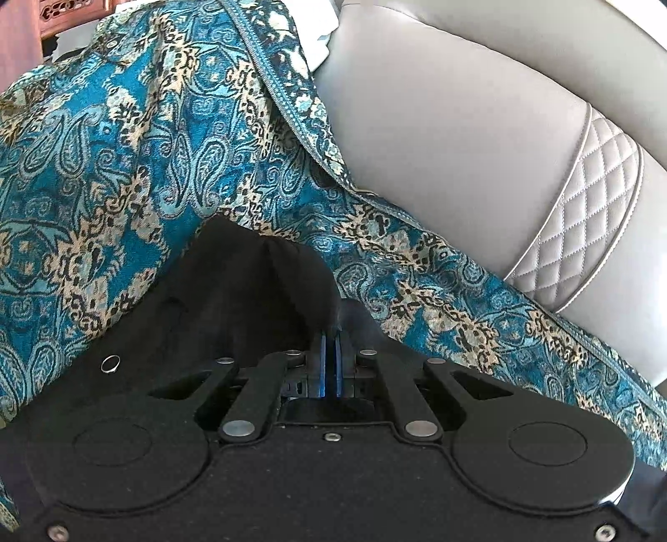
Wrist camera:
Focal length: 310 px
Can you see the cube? No.
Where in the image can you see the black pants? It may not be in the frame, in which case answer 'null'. <259, 284>
